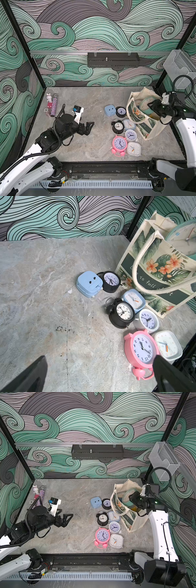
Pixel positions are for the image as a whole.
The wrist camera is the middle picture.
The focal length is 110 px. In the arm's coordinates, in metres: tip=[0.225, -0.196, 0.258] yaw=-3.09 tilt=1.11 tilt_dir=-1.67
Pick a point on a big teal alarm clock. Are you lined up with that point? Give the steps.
Big teal alarm clock: pixel (190, 238)
Spot straight below the gripper: (71, 373)
Gap right in the image ≈ 0.279 m
Gap up in the image ≈ 0.309 m
Image right, in the arm's axes = (cos(yaw), sin(yaw)) = (cos(-3.09), sin(-3.09)) = (-0.999, -0.052)
Image up, in the arm's axes = (-sin(yaw), cos(yaw)) = (0.052, -0.999)
Move = gap right · image right + gap up · image up = 0.279 · (-0.999, -0.052) + 0.309 · (0.052, -0.999) = (-0.263, -0.323) m
Target = tip + move = (0.225, -0.196) + (-0.263, -0.323) = (-0.038, -0.519) m
Length of the move = √((-0.263)² + (-0.323)²) = 0.417 m
Lined up (within 0.02 m)? 0.417 ≥ 0.02, so no
